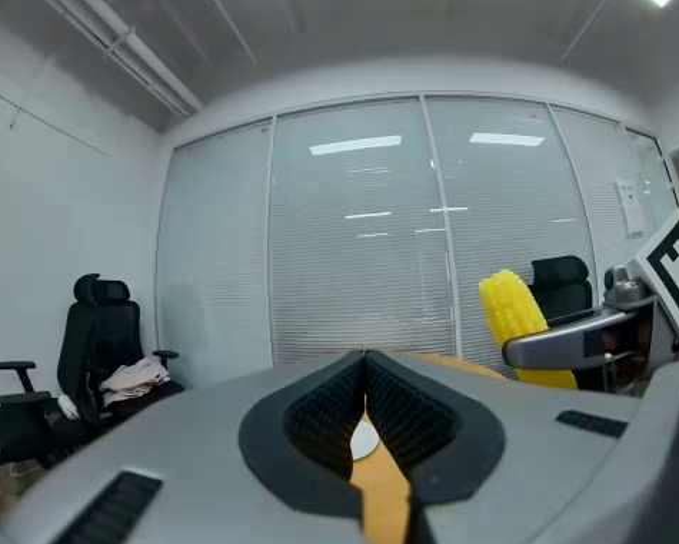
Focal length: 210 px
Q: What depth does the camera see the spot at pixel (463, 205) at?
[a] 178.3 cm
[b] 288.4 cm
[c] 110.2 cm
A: c
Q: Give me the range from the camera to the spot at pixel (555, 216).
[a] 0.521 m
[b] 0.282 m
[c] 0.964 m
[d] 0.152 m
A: c
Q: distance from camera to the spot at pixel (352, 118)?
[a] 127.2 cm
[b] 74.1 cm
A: a
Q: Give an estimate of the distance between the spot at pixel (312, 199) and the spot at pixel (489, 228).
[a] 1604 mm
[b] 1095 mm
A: b
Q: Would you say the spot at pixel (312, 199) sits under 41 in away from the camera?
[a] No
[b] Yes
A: a
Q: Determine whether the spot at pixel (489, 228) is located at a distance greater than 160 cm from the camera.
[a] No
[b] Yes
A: a
